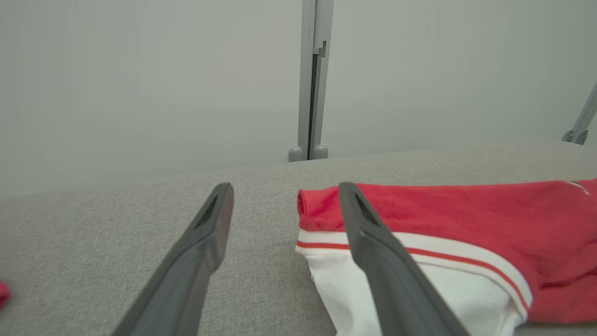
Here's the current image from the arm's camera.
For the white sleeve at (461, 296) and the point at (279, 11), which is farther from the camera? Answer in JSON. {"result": "point at (279, 11)"}
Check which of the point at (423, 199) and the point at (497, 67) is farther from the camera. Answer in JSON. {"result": "point at (497, 67)"}
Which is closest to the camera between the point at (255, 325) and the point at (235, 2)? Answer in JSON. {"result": "point at (255, 325)"}
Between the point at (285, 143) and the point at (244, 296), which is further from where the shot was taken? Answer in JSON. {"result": "point at (285, 143)"}
